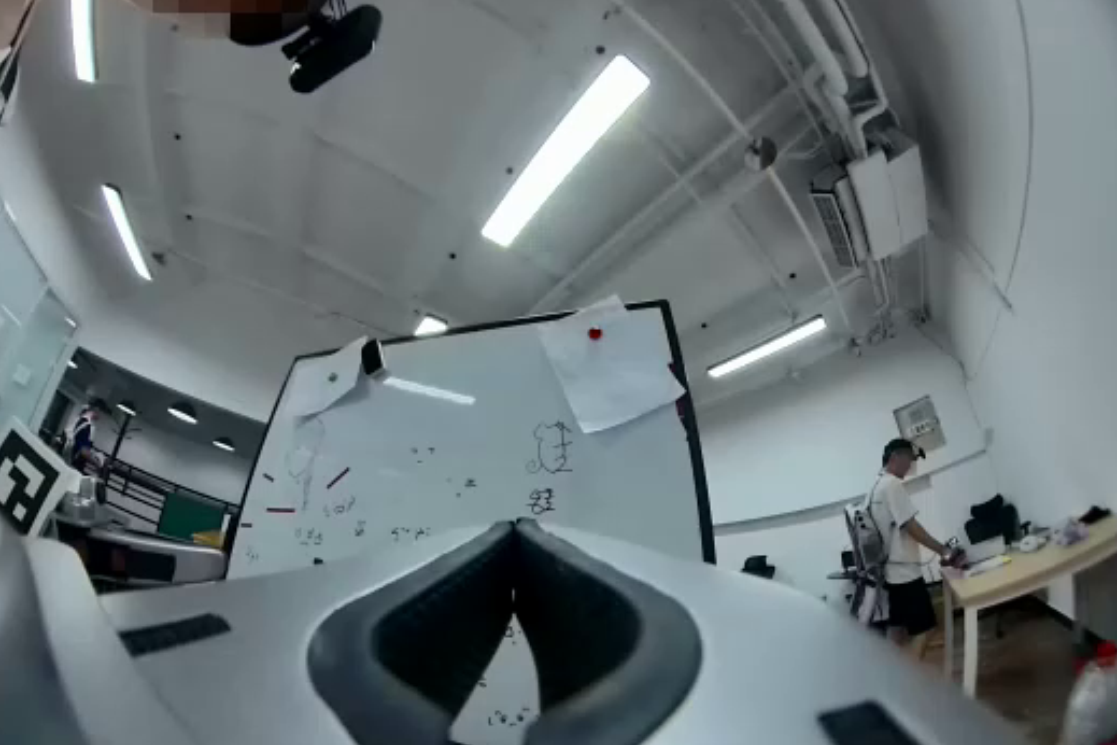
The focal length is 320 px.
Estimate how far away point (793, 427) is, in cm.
317.2
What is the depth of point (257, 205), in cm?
268.5
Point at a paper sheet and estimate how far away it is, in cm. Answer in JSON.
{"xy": [614, 375], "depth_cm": 64.4}
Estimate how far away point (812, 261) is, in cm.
231.8
